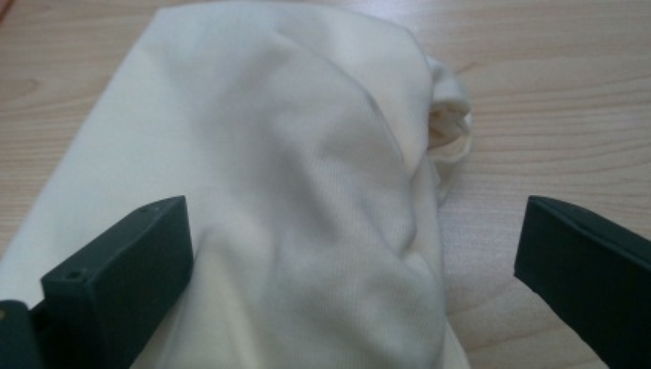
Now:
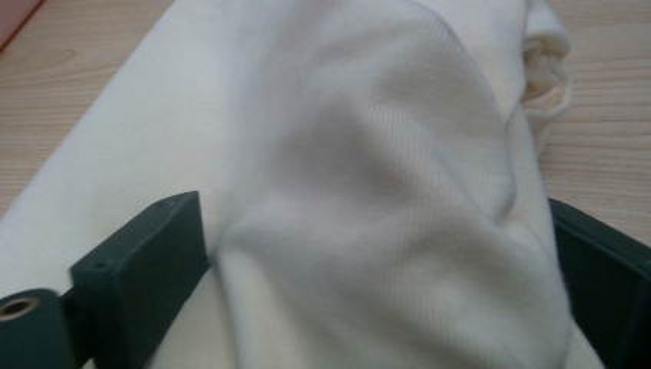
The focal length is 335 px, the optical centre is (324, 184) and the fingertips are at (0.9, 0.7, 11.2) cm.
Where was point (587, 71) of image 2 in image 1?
[496, 103]
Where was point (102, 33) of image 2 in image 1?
[63, 61]
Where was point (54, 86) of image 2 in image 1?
[20, 120]
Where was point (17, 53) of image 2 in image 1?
out of view
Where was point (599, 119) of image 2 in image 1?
[501, 148]
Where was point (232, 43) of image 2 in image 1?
[190, 74]
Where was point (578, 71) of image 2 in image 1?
[489, 103]
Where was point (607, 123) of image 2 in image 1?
[507, 153]
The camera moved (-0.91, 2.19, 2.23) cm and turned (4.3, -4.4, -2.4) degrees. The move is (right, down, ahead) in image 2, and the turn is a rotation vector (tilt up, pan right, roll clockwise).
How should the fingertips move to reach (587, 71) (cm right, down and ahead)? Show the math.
Same point in image 1: (496, 103)
Lens distortion: small
Corrected for the turn = (496, 103) rotated by (-4.3, 4.4, 2.4) degrees = (530, 134)
Shift in y = 134 − 71 = 63 px
Pixels from centre = 134 − 184 = -50 px
Depth = (focal length × move down − pixels from centre × move ahead) ÷ shift = (335 × 2.19 − (-50) × 2.23) ÷ 63 = (733.65 − (-111.5)) ÷ 63 = 845.15 ÷ 63 = 13.4 cm
Right of the camera = (x − centre x) × depth ÷ focal length = (587 − 324) × 13.4 ÷ 335 = 10.5 cm
Down from the camera = (y − centre y) × depth ÷ focal length = (71 − 184) × 13.4 ÷ 335 = -4.5 cm
Offset = (right, down, depth) − fingertips = (10.5, -4.5, 13.4) − (0.9, 0.7, 11.2) = (9.6, -5.2, 2.2) cm
Is that point where the fingertips would close? no
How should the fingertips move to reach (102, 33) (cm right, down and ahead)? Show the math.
Same point in image 1: (63, 61)
Lens distortion: small
Corrected for the turn = (63, 61) rotated by (-4.3, 4.4, 2.4) degrees = (112, 85)
Shift in y = 85 − 33 = 52 px
Pixels from centre = 85 − 184 = -99 px
Depth = (focal length × move down − pixels from centre × move ahead) ÷ shift = (335 × 2.19 − (-99) × 2.23) ÷ 52 = (733.65 − (-220.77)) ÷ 52 = 954.42 ÷ 52 = 18.4 cm
Right of the camera ≈ -12.4 cm
Down from the camera ≈ -8.4 cm
Offset = (right, down, depth) − fingertips = (-12.4, -8.4, 18.4) − (0.9, 0.7, 11.2) = (-13.3, -9.1, 7.2) cm
Is that point where the fingertips would close? no
